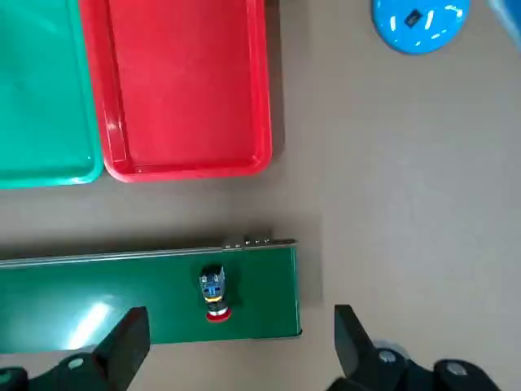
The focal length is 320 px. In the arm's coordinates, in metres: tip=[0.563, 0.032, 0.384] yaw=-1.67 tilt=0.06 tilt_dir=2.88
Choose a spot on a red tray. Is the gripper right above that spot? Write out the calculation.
Red tray: at (177, 65)
Where the gripper would land: (259, 189)
Offset right in the image: about -0.124 m
Offset up in the image: about 0.197 m
Image right, in the arm's axes = (cos(yaw), sin(yaw)) = (cos(-1.67), sin(-1.67)) = (-0.099, -0.995)
Image up, in the arm's axes = (-sin(yaw), cos(yaw)) = (0.995, -0.099)
Move = offset right * image right + offset up * image up = -0.124 * (-0.099, -0.995) + 0.197 * (0.995, -0.099) = (0.208, 0.104) m
Goal = tip + move = (0.563, 0.032) + (0.208, 0.104) = (0.771, 0.136) m
Distance to move = sqrt(0.208^2 + 0.104^2) = 0.233 m
Lined up (within 0.02 m)? 0.233 >= 0.02, so no
